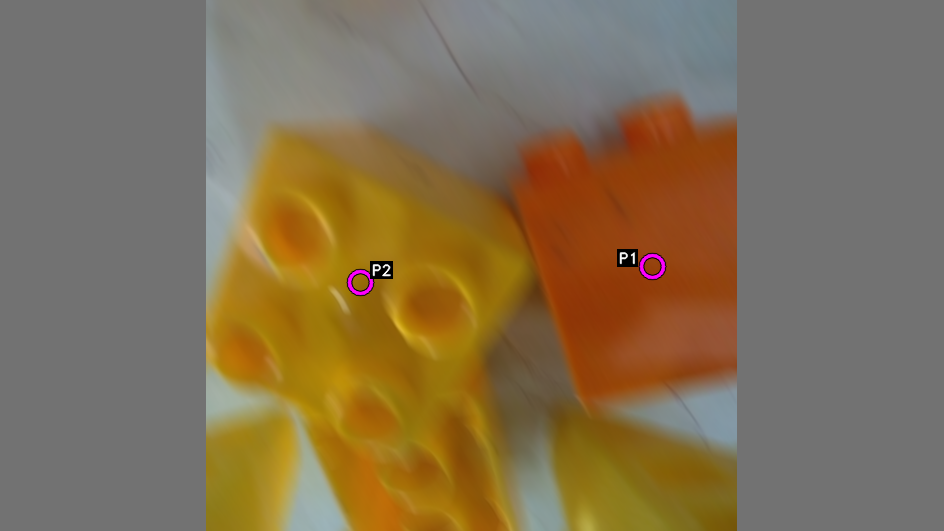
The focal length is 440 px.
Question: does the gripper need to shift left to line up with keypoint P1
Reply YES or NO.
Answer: NO

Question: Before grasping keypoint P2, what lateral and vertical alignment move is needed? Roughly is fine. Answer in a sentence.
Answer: 0 in to the left and 2 in up should do it.

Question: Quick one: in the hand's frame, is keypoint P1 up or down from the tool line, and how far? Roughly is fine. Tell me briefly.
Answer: 2 in up in the wrist view.

